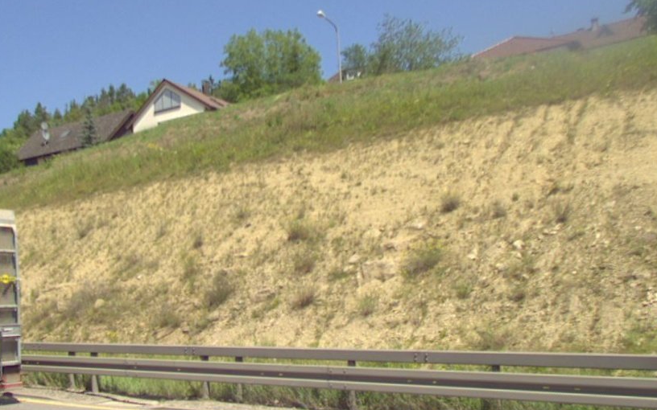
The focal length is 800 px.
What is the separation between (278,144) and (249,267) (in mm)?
8270

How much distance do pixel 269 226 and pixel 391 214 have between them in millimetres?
3844

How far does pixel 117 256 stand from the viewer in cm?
2423

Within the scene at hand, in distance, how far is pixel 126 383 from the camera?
13820 mm

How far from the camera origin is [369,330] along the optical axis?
15.8 m

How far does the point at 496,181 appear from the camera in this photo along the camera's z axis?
19.7 meters

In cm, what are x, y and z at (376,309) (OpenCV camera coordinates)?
(95, 206, 1637)

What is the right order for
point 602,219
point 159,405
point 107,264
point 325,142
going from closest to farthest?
point 159,405 < point 602,219 < point 107,264 < point 325,142

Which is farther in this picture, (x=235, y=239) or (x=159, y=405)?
(x=235, y=239)

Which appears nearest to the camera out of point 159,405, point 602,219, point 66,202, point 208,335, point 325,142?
point 159,405

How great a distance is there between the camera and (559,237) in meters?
16.5

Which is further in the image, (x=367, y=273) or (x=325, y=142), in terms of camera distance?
(x=325, y=142)

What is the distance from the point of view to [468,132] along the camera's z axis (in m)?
23.3

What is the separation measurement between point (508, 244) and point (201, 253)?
8.64 m

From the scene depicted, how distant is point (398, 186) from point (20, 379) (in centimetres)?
1218

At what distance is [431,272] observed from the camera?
17.0m

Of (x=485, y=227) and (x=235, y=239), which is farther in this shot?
(x=235, y=239)

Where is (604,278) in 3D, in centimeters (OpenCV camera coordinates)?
(468, 128, 1472)

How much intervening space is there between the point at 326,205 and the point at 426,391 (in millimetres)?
12351

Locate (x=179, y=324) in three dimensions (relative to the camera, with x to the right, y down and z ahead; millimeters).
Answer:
(-3524, 2733, 18710)

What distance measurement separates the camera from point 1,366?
1141 cm

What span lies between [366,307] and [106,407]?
19.3ft

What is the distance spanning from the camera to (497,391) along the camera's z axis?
9490mm
